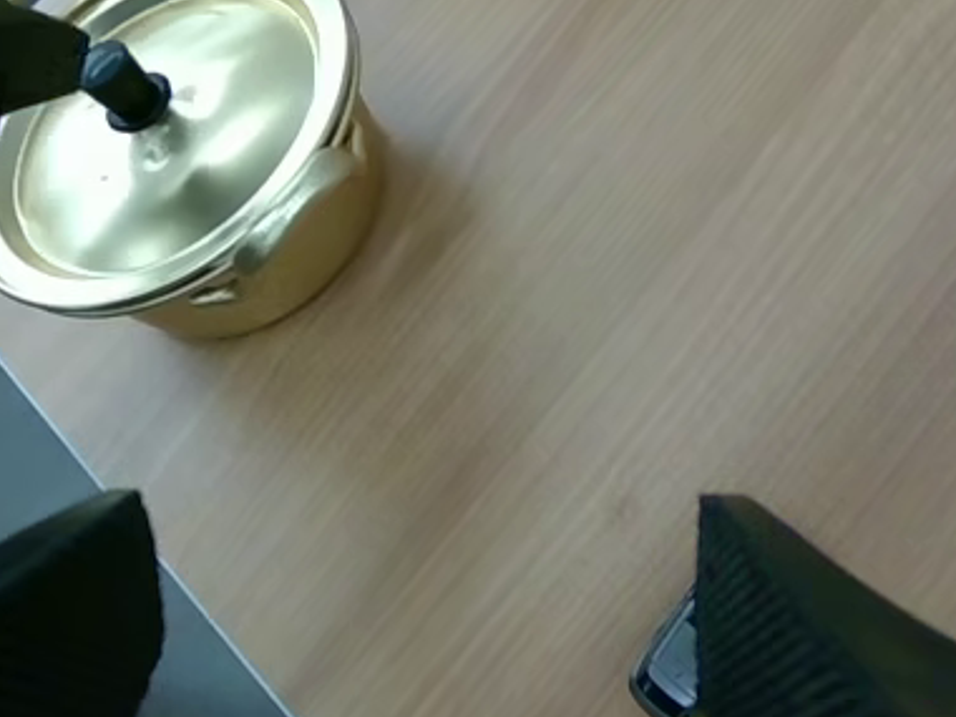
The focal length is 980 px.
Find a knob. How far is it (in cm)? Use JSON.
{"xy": [132, 99], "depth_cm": 35.2}
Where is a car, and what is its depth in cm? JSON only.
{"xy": [667, 672], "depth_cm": 27.7}
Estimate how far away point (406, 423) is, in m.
0.361
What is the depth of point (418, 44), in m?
0.453
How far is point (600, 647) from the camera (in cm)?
30.4
